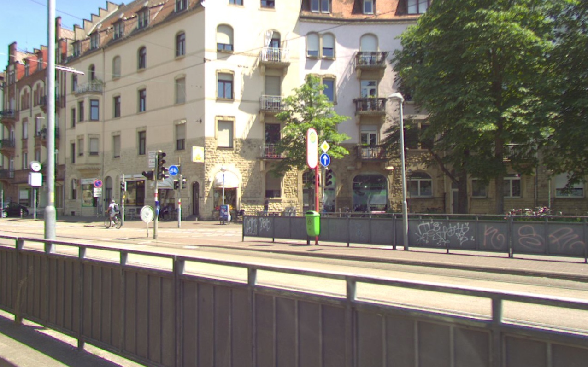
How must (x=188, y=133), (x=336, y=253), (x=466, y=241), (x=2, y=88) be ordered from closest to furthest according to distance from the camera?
(x=466, y=241), (x=336, y=253), (x=188, y=133), (x=2, y=88)

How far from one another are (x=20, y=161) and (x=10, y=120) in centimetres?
631

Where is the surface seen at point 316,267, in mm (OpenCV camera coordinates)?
(528, 2007, 11303)

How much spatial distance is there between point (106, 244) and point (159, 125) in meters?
18.8

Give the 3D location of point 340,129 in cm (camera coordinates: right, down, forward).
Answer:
(350, -401, 3558)

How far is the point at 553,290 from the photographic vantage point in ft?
27.8

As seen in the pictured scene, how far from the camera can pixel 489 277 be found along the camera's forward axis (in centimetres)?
940

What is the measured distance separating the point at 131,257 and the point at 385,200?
2510cm

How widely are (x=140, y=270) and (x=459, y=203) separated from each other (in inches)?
1033

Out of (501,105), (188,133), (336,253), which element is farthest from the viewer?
(188,133)

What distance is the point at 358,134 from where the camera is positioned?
35.7 meters

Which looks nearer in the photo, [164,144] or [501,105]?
[501,105]

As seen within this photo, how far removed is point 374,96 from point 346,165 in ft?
29.6

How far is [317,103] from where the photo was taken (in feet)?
101

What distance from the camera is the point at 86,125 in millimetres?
40452

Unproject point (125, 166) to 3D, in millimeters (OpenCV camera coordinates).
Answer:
(-14412, -1451, 38324)

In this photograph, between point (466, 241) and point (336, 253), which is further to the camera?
point (336, 253)

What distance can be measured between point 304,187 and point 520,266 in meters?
27.8

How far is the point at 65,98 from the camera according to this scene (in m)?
45.2

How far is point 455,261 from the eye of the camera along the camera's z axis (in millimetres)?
11288

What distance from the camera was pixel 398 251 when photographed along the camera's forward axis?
495 inches

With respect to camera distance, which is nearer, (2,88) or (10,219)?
(10,219)

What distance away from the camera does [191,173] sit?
109ft
